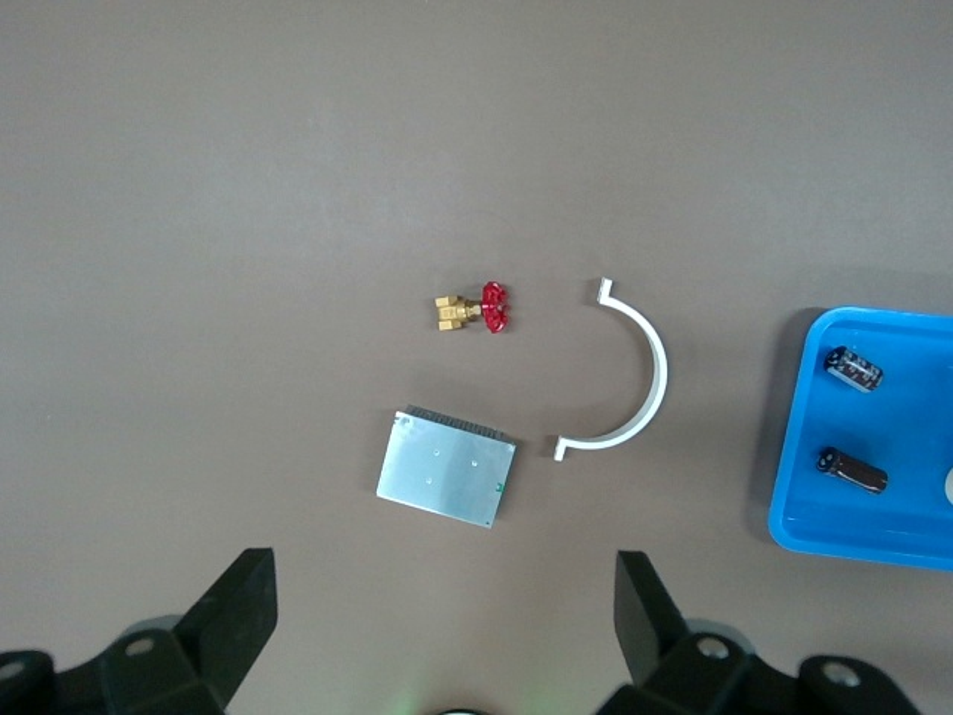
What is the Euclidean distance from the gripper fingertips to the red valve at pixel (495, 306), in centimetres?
About 42.7 centimetres
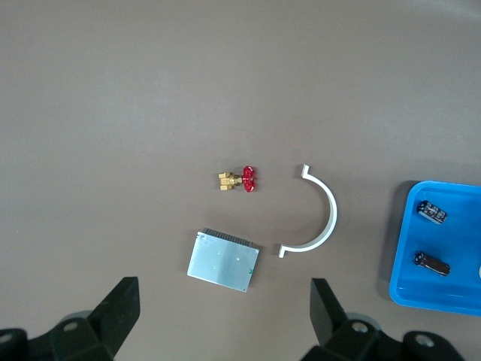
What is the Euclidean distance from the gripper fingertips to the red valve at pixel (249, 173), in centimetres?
About 41.3 centimetres
